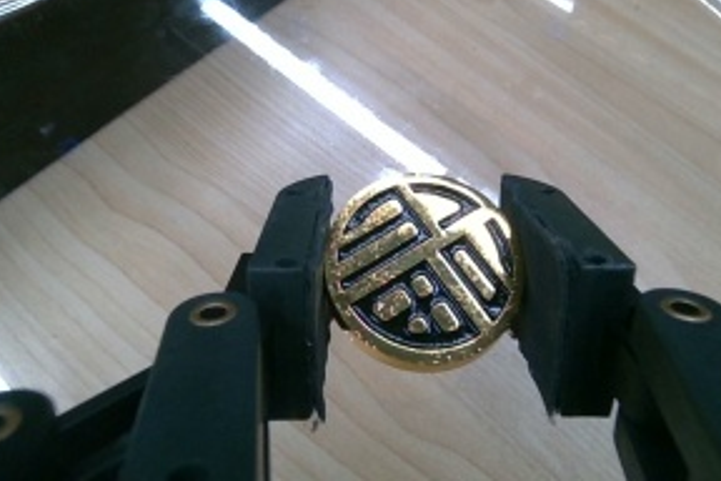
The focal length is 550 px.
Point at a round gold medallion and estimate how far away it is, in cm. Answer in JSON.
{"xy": [424, 289], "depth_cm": 8.4}
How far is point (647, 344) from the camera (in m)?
0.064
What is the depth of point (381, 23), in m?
0.257
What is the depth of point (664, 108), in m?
0.243
